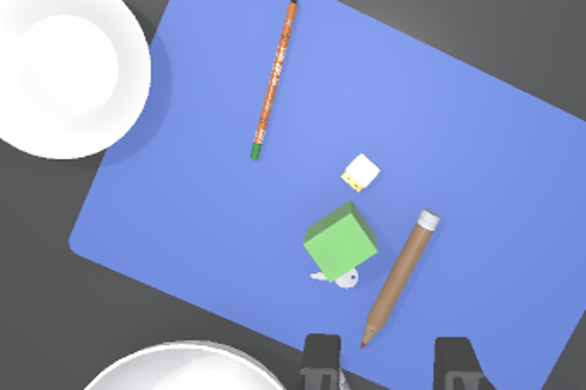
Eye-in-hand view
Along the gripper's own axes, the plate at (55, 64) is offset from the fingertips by 25 cm to the left, 9 cm up and 27 cm forward.
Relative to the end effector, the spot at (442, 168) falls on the right.
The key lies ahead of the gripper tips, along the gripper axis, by 28 cm.
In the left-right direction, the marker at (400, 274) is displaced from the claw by 3 cm to the right.
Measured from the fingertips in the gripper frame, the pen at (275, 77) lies 7 cm to the left, 8 cm up and 27 cm forward.
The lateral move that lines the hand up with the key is 2 cm to the left.
